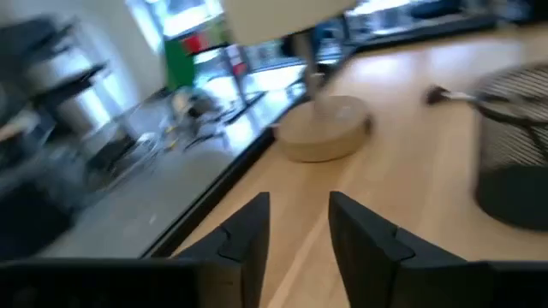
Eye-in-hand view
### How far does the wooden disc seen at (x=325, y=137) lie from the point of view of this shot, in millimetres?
The depth is 355 millimetres.

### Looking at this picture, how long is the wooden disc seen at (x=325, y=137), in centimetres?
Probably 13.4 centimetres.

